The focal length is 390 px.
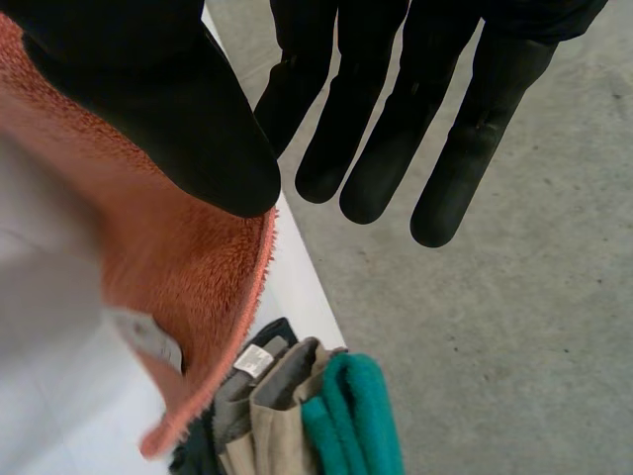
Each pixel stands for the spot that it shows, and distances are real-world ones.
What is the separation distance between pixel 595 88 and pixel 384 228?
38.8 cm

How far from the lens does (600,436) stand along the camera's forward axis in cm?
66.9

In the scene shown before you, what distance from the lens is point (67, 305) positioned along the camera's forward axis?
0.342m

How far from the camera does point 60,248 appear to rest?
353 millimetres

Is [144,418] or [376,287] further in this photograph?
[376,287]

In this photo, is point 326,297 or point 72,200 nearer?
point 72,200

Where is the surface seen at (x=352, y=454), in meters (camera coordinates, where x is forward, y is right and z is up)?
(0.331, 0.034, -0.188)

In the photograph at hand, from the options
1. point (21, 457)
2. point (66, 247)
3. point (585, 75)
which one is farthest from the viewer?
point (585, 75)

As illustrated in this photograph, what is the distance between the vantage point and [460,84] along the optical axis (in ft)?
2.092

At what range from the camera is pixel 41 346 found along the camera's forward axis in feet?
1.026

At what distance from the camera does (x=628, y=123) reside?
1.861ft

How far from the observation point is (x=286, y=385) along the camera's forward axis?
16.11 inches

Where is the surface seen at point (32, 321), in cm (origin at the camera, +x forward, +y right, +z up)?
(31.3, -22.8, -7.0)

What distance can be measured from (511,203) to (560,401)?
0.364 meters

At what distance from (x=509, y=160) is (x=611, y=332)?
32.6 cm

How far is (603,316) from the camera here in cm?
63.0

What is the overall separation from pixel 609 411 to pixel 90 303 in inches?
31.68

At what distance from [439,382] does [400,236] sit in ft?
0.983

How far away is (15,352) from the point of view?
11.69 inches

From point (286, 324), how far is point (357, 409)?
8.60 inches

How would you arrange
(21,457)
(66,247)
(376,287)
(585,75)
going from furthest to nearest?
(376,287)
(585,75)
(66,247)
(21,457)

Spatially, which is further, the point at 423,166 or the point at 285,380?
the point at 423,166

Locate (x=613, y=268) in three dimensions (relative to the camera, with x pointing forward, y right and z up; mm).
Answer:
(612, 477, -54)
